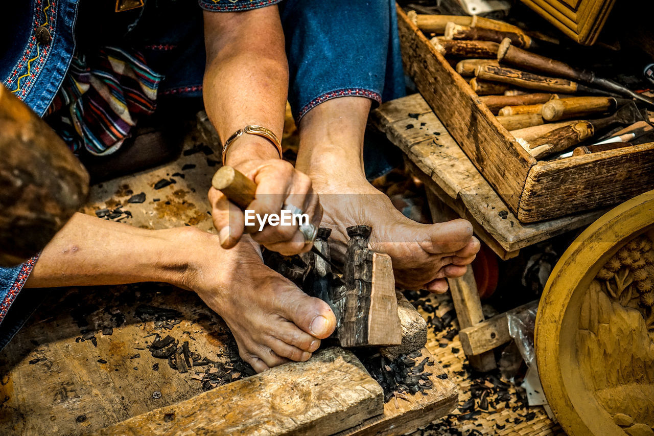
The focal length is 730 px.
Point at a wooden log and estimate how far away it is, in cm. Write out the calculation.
Pixel: (369, 295)
Endpoints: (362, 226), (373, 345)
Span in the image = √((373 - 362)² + (345 - 226)²) = 120 px
Actual span ≈ 13.5 cm
Depth = focal length × actual span / span in the image = 730 × 13.5 / 120 = 82.1 cm
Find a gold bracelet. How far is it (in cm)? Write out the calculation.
Pixel: (253, 132)
Endpoints: (225, 141), (277, 136)
Span in the image = √((277 - 225)² + (141 - 136)²) = 52 px
Actual span ≈ 6.2 cm
Depth = focal length × actual span / span in the image = 730 × 6.2 / 52 = 87.0 cm
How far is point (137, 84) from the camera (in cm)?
105.6
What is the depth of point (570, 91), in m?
1.073
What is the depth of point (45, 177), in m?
0.641
